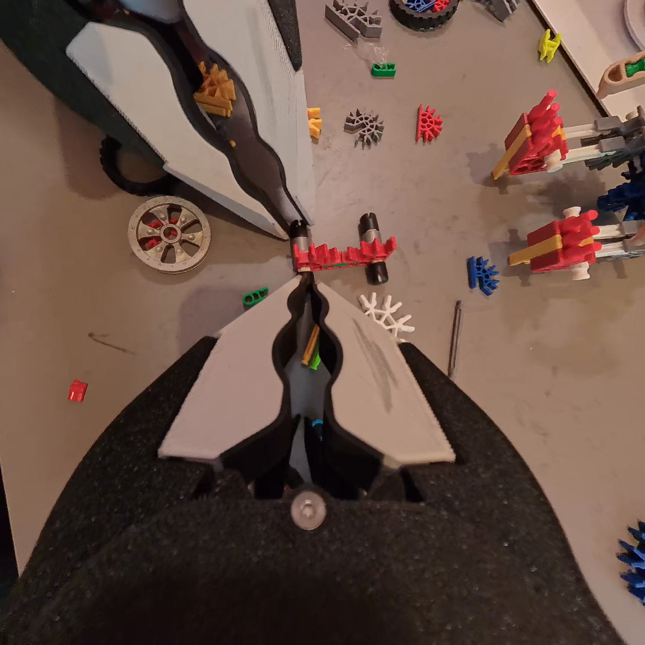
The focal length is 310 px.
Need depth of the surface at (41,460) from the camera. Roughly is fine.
about 13 centimeters
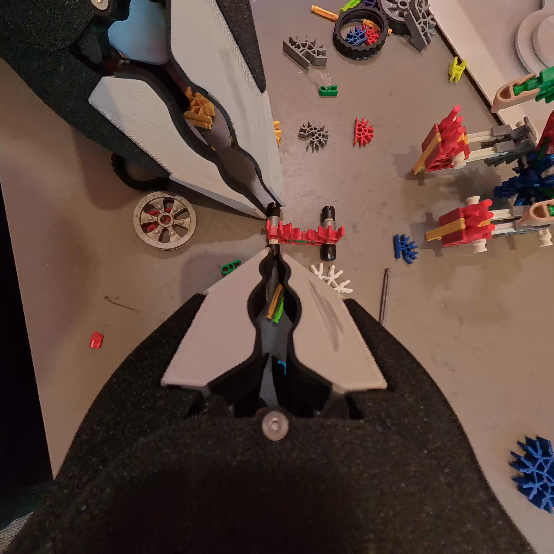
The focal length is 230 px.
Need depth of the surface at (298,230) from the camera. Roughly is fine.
about 15 centimeters
